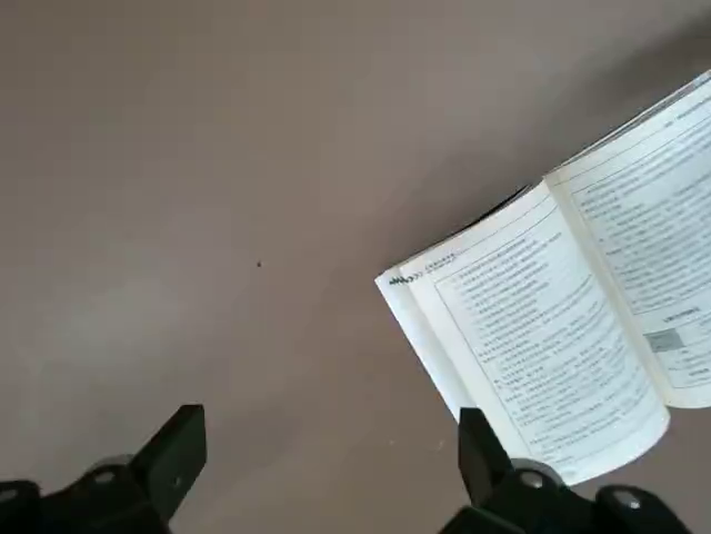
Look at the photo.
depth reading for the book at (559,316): 339 millimeters.
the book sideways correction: 165 millimeters to the right.
